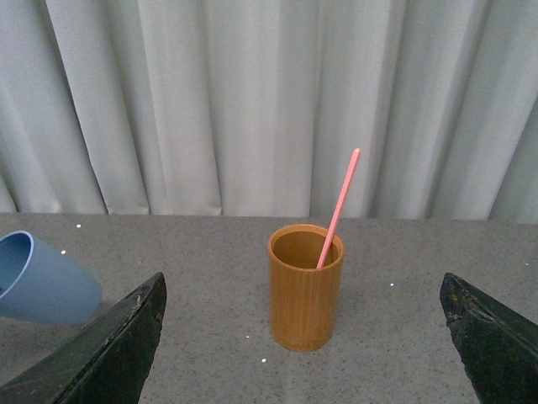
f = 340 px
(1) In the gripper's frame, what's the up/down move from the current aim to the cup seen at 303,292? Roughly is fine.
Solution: Nudge it 18 cm down.
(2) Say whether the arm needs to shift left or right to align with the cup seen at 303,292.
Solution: Pretty sure it's right.
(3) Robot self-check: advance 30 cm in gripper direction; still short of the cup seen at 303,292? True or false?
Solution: false
